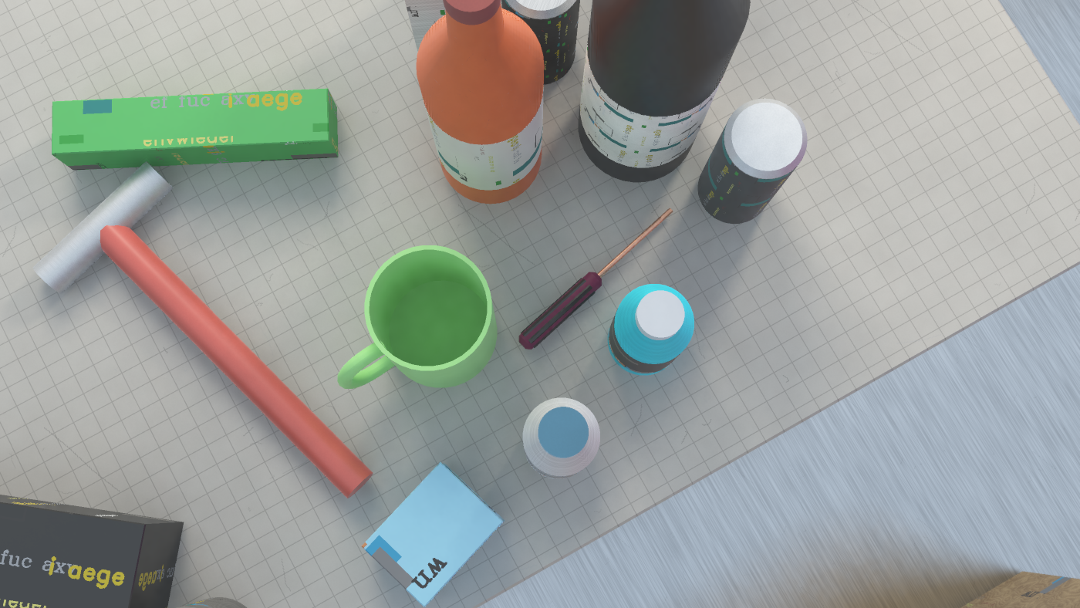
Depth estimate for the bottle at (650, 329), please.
around 0.762m

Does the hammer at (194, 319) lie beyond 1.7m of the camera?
no

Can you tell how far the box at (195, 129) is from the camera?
around 0.864m

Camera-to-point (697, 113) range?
around 0.774m

